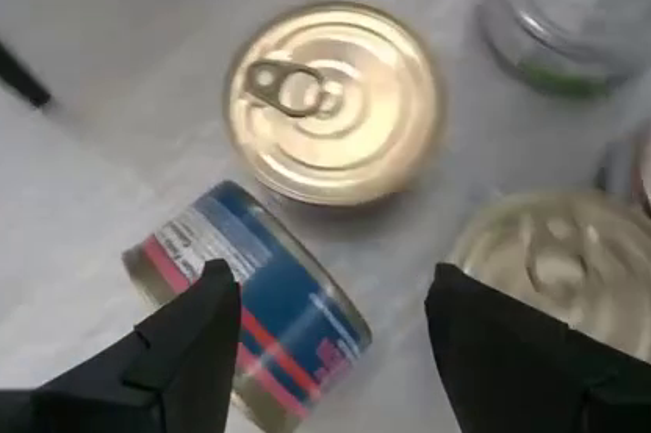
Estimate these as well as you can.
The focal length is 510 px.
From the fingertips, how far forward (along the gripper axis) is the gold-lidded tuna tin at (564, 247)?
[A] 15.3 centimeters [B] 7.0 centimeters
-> B
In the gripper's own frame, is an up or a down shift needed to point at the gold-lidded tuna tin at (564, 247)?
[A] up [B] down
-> B
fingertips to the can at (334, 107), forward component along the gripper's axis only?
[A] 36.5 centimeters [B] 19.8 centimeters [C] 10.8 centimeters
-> C
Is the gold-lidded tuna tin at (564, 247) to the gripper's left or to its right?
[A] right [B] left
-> A
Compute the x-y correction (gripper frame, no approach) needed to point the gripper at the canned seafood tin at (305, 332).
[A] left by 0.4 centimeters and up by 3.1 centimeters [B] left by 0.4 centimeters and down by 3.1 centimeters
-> B
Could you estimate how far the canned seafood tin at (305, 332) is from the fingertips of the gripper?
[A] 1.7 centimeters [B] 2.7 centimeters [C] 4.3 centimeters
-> C
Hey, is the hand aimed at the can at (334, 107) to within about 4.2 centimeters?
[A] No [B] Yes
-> B
